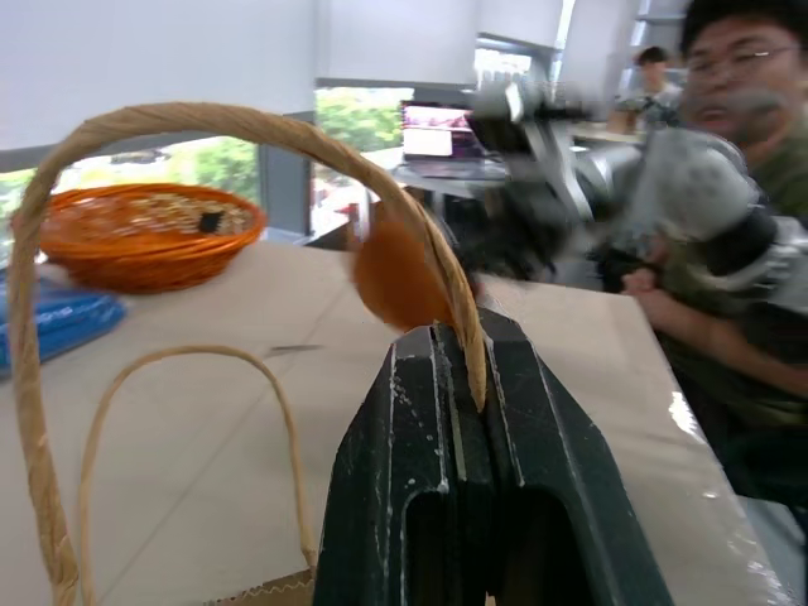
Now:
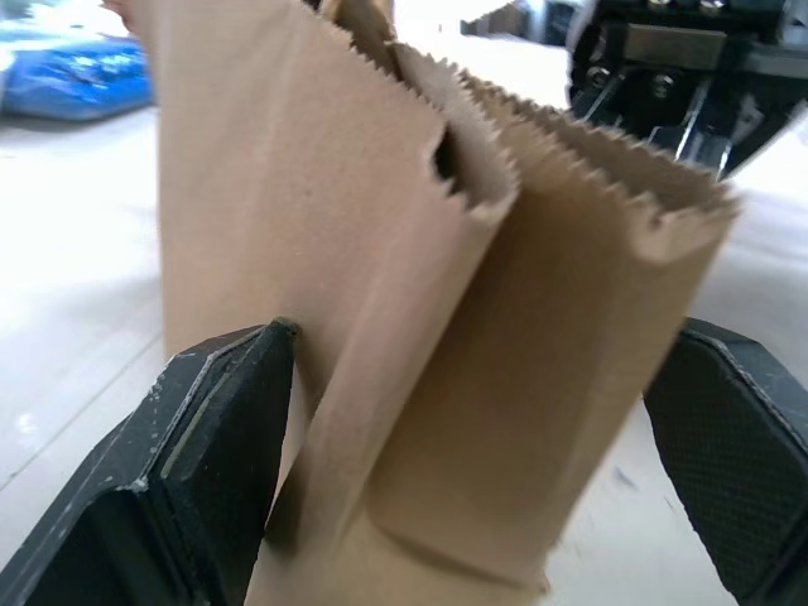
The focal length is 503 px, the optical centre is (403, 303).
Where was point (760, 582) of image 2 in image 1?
on the gripper
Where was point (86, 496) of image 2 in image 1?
on the gripper
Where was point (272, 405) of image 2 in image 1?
on the gripper
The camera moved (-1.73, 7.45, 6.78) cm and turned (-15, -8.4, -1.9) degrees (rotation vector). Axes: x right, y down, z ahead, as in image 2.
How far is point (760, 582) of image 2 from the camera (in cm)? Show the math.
In image 1: it moves with the camera, so can't triangulate
Depth by eye: about 6.2 cm
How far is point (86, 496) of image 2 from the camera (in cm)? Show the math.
In image 1: it moves with the camera, so can't triangulate
Depth by eye: about 5.3 cm
